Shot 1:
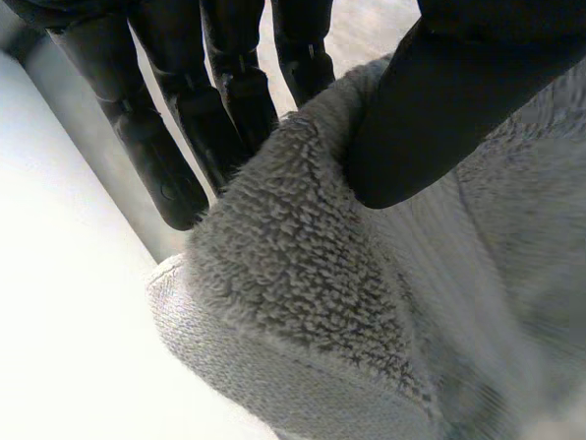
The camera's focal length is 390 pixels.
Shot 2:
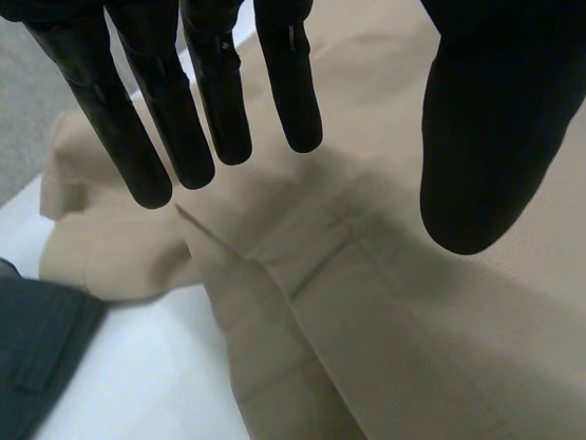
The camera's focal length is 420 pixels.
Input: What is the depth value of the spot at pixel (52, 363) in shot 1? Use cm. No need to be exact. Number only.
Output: 43
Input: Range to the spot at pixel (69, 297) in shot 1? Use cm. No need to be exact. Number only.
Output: 53
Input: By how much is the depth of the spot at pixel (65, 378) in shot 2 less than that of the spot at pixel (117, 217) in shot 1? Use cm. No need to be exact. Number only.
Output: 57
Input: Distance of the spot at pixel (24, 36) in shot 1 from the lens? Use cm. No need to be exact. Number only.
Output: 109
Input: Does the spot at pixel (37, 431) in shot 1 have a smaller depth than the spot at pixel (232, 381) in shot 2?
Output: No.
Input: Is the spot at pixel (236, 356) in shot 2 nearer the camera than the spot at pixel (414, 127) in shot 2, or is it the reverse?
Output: spot at pixel (236, 356) in shot 2
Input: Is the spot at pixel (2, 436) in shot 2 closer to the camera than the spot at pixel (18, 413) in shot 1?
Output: Yes.
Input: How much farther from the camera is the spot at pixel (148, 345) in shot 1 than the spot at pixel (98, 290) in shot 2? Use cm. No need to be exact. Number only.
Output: 32
